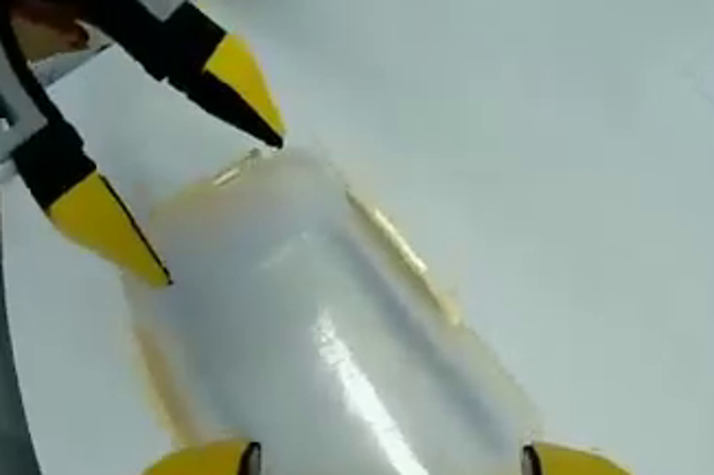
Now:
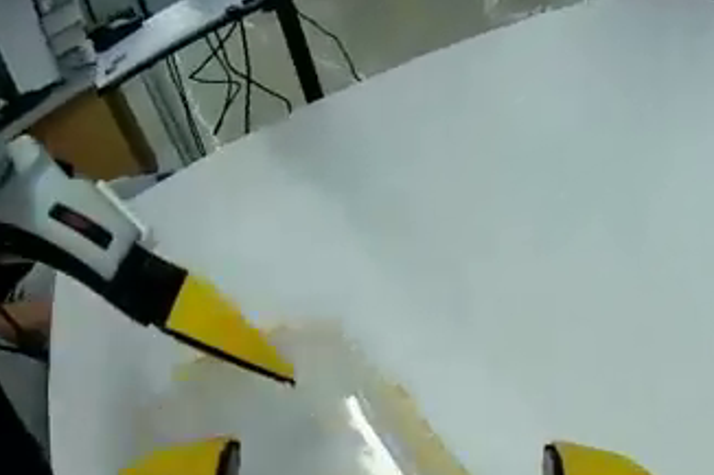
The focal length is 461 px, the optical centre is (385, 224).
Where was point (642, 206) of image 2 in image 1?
[599, 86]
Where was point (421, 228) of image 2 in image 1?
[384, 87]
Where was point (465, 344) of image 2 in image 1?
[432, 195]
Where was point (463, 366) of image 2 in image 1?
[431, 215]
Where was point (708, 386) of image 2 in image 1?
[661, 253]
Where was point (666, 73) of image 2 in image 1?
out of view
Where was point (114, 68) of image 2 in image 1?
out of view
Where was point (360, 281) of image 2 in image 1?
[325, 134]
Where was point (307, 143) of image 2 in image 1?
[263, 7]
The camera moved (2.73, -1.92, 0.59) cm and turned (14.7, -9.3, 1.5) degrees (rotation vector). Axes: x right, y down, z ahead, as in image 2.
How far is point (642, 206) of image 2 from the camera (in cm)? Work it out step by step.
Same point in image 1: (599, 86)
Lens distortion: too large to triangulate
Depth by eye ≈ 31.3 cm
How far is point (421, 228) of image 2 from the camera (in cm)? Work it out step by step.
Same point in image 1: (384, 87)
Lens distortion: small
Corrected for the turn = (384, 87) rotated by (-14.7, 9.3, -1.5) degrees = (456, 208)
Disparity in x = 456 − 421 = 35 px
Pixels from centre = 456 − 385 = 71 px
Depth = (focal length × move right − pixels from centre × move ahead) ÷ disparity = (461 × 2.73 − 71 × 0.59) ÷ 35 = (1258.53 − 41.89) ÷ 35 = 1216.64 ÷ 35 = 34.8 cm
